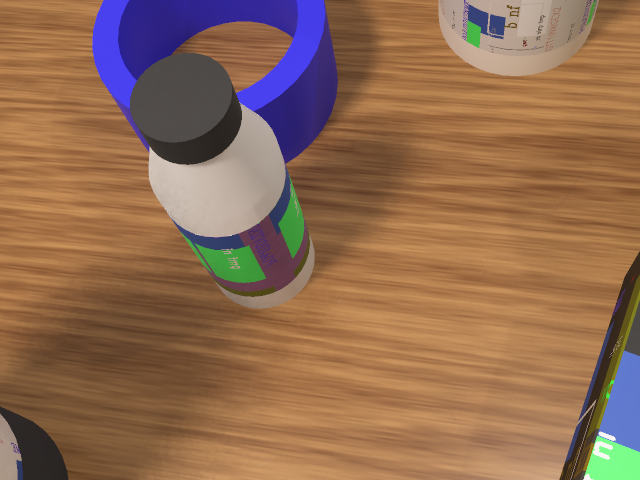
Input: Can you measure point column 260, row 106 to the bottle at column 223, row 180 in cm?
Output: Approx. 7.9 cm.
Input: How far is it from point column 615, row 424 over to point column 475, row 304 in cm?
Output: Approx. 9.6 cm.
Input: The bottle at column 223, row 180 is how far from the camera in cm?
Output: Approx. 25.2 cm.
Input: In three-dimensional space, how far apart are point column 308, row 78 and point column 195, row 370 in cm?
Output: Approx. 12.6 cm.
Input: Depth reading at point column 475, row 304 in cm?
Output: Approx. 33.0 cm.
